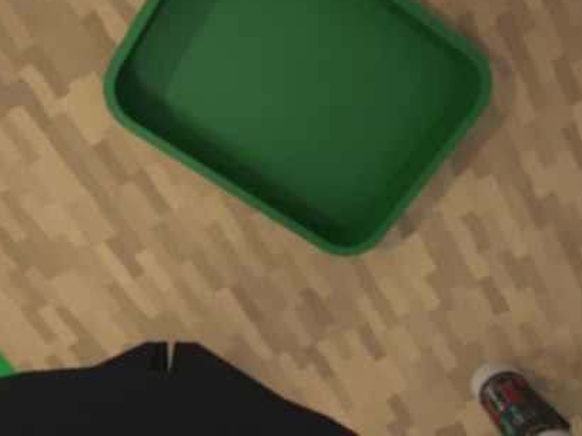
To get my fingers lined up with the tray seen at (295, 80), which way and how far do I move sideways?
Right: 0.064 meters.
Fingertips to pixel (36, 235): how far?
0.360 meters.
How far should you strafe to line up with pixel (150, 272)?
Left: 0.055 meters.
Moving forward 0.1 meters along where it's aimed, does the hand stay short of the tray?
Yes.
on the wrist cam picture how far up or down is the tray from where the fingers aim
Up: 0.021 meters.
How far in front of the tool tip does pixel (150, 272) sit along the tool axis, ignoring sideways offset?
0.312 meters.
